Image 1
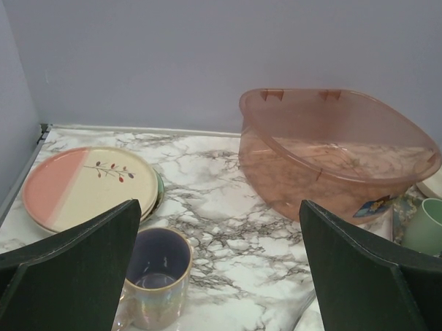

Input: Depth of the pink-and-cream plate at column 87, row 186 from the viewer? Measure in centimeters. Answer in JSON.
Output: {"estimate_cm": 49.2}
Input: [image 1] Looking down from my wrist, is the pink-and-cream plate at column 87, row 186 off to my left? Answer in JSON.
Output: {"estimate": true}
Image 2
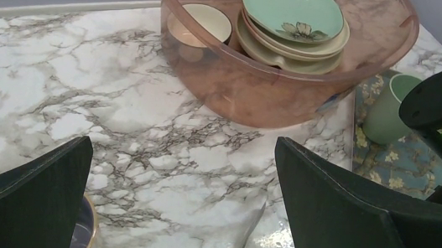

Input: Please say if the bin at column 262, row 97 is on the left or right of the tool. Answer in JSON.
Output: {"estimate": "right"}
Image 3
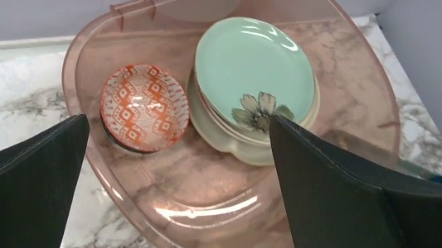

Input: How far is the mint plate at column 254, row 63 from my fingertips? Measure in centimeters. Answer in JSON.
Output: {"estimate_cm": 37.6}
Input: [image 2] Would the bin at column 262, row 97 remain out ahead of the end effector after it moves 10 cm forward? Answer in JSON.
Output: {"estimate": true}
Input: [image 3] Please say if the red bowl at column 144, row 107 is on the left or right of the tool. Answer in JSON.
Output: {"estimate": "left"}
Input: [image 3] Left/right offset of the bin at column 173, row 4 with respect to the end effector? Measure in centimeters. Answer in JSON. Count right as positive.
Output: {"right_cm": -1.7}
